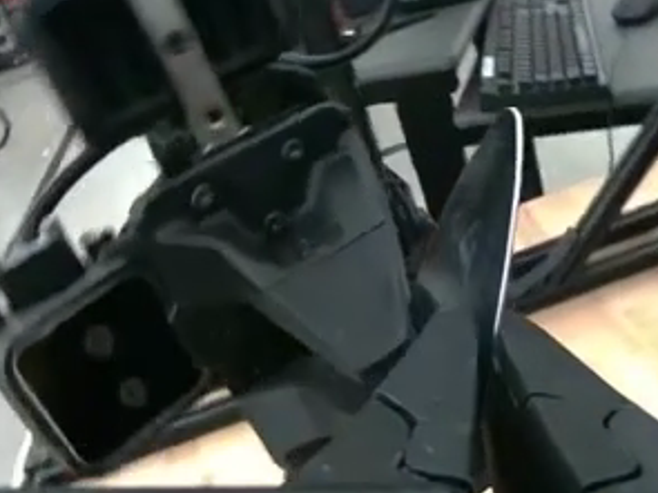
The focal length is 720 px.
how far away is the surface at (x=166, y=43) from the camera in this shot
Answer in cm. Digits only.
17.6
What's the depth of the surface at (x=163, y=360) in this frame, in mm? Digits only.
218
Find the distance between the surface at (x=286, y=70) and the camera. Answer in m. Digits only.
0.190
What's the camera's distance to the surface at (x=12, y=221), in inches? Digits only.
140.2
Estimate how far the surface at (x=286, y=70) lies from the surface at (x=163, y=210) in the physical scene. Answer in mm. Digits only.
48
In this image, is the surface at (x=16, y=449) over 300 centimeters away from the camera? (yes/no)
No
